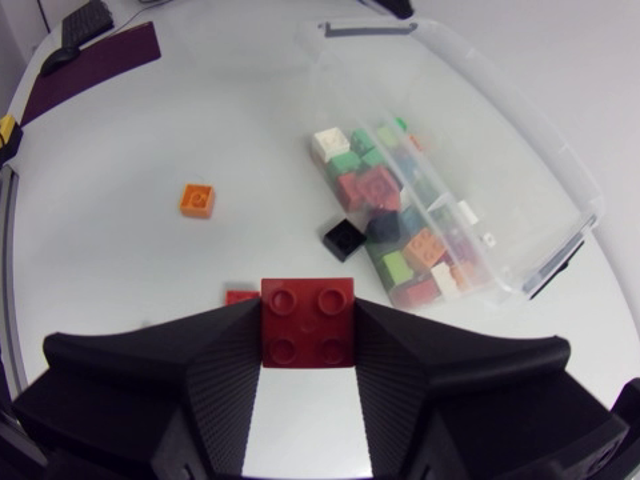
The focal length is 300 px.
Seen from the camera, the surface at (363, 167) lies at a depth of 10.0 inches.
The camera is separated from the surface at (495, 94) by 9.7 inches.
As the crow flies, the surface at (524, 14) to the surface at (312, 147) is 18.7 inches.
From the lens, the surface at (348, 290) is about 3.8 inches away.
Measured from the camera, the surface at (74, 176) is 12.7 inches away.
